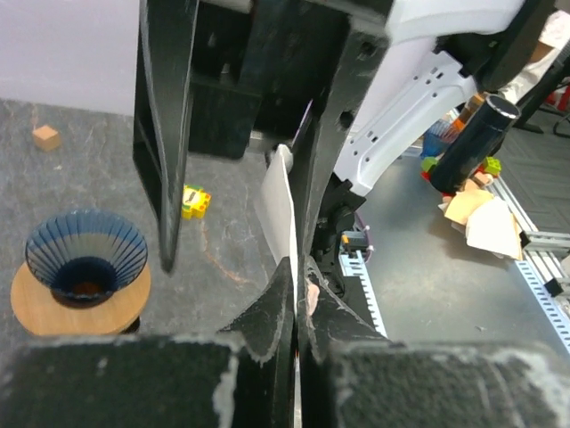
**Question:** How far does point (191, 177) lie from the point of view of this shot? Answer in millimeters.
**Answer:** 640 millimeters

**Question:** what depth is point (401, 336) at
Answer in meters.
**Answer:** 0.550 meters

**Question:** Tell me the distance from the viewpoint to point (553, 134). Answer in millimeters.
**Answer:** 3280 millimeters

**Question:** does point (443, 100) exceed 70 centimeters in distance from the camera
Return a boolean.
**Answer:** false

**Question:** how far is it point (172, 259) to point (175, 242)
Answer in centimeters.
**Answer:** 0.7 centimeters

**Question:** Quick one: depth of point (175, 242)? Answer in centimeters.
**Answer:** 16.5 centimeters

